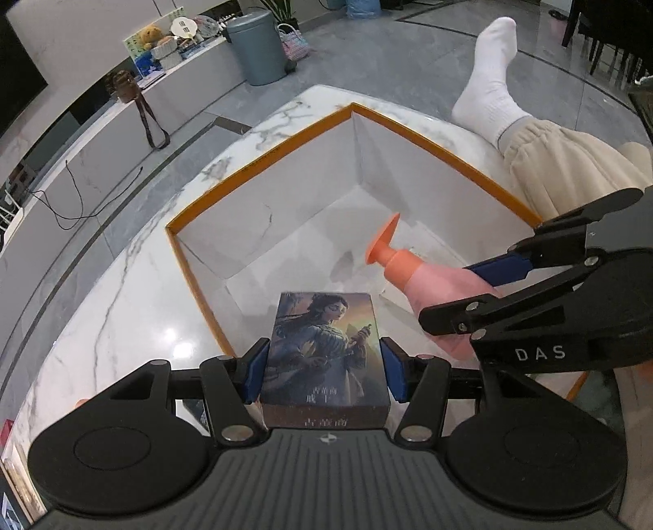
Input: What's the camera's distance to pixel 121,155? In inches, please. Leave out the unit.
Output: 45.8
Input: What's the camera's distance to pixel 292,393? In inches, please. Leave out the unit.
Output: 4.7
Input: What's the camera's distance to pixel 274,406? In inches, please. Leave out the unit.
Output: 4.5
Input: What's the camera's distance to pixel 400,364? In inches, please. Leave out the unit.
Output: 4.4
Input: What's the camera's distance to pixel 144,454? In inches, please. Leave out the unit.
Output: 1.8
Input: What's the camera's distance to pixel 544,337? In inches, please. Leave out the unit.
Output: 3.1
